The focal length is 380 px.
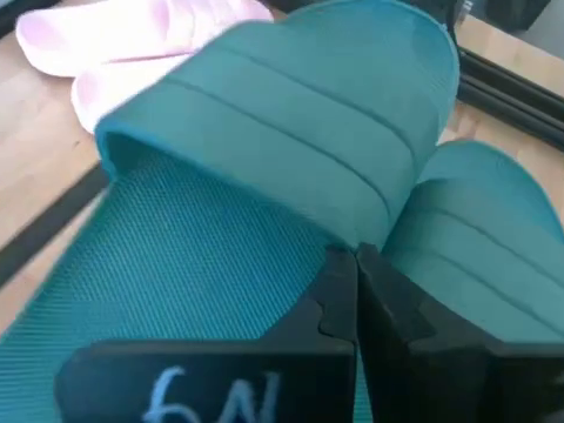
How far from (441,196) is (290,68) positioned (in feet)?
0.263

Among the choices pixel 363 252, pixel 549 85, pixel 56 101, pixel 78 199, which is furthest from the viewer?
pixel 549 85

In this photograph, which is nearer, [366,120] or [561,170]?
[366,120]

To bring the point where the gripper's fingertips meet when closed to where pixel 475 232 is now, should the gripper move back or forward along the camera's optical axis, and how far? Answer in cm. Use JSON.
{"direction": "forward", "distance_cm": 3.8}

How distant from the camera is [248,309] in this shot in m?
0.119

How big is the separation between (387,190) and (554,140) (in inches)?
17.39

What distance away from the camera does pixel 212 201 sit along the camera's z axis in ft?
0.426

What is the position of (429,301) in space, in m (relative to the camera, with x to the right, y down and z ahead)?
(0.029, 0.018, 0.073)

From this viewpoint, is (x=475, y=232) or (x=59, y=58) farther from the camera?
(x=59, y=58)

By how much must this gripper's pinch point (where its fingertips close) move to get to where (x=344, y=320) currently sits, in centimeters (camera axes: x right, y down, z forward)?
(-0.9, 0.1, -4.2)

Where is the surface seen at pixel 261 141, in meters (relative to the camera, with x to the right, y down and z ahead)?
(-0.006, -0.023, 0.126)

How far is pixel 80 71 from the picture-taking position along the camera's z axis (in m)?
0.381

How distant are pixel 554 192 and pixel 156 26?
1.571 feet

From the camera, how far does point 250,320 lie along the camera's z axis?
118 mm

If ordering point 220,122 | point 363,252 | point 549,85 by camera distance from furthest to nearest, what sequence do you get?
point 549,85 > point 220,122 > point 363,252

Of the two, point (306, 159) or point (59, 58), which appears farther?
point (59, 58)

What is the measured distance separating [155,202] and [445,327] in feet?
0.326

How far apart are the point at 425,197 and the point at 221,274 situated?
0.090m

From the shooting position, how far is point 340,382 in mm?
35

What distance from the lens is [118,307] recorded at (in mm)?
117

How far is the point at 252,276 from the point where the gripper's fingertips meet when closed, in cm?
3.2

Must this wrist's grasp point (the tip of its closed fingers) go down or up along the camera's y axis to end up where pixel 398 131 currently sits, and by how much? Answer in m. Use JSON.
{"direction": "up", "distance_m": 0.048}

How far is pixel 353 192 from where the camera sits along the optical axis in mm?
123

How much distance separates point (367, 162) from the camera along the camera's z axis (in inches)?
5.16

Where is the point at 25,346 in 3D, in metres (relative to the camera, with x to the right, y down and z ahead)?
(-0.071, 0.037, 0.111)

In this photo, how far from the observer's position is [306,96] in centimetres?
14.0

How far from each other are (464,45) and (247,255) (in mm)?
529
